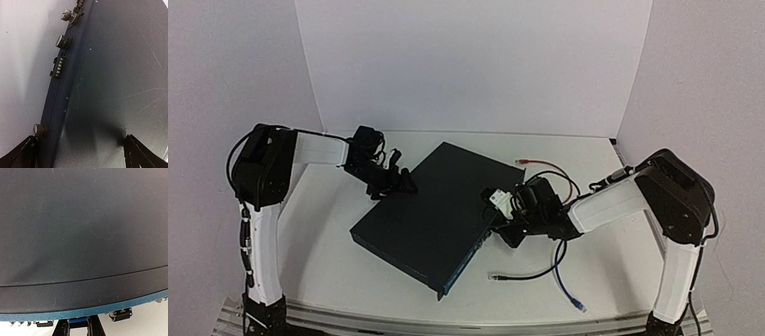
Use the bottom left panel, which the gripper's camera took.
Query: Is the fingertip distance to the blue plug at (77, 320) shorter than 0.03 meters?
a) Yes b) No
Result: a
